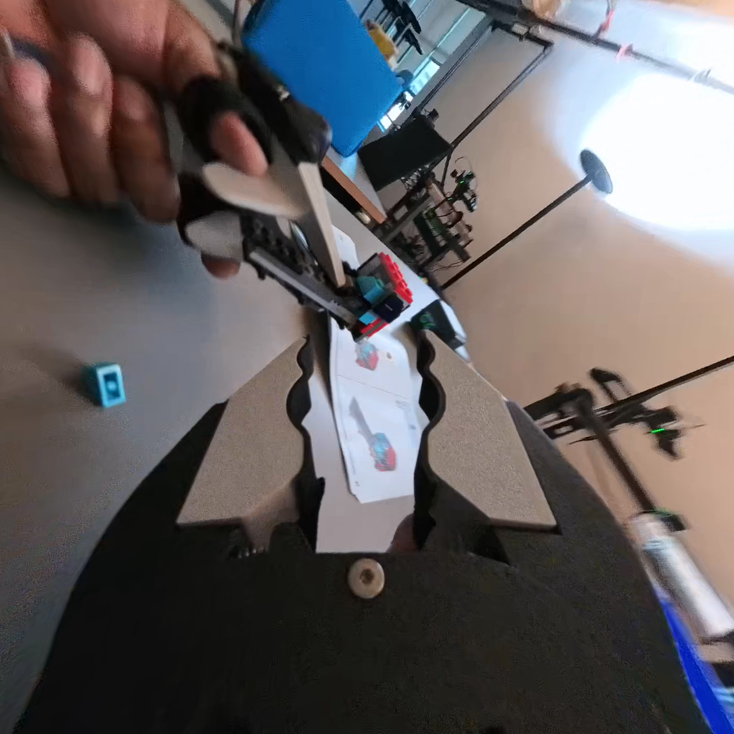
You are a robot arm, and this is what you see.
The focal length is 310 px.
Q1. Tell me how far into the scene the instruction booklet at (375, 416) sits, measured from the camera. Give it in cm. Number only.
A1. 27

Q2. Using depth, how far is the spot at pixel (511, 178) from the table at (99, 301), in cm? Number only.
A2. 396

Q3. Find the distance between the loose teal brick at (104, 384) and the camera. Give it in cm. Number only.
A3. 12

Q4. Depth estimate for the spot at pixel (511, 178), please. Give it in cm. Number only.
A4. 320

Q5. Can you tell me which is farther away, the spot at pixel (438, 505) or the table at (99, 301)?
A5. table at (99, 301)

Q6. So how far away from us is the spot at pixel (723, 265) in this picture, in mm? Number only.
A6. 1985

